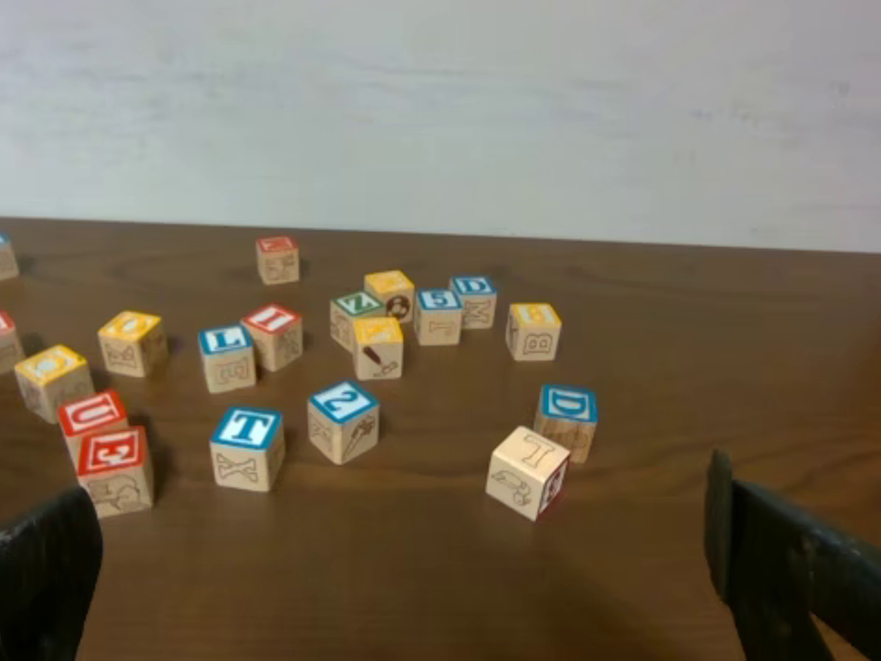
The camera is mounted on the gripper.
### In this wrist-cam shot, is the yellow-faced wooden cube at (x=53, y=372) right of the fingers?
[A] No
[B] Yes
A

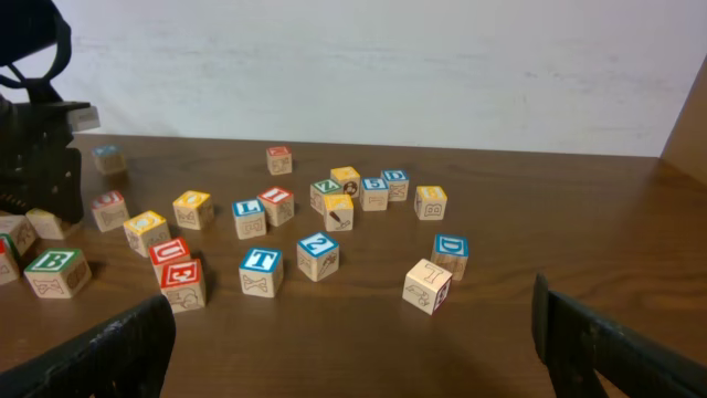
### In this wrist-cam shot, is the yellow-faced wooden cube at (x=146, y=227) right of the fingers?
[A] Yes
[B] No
B

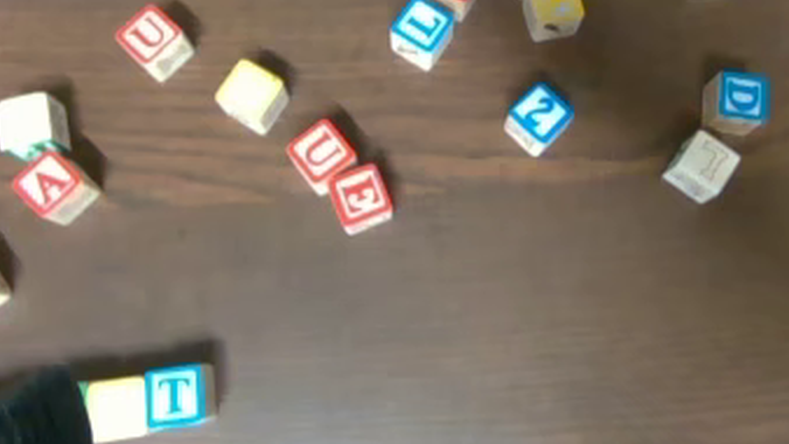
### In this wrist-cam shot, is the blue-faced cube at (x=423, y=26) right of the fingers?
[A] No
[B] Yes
A

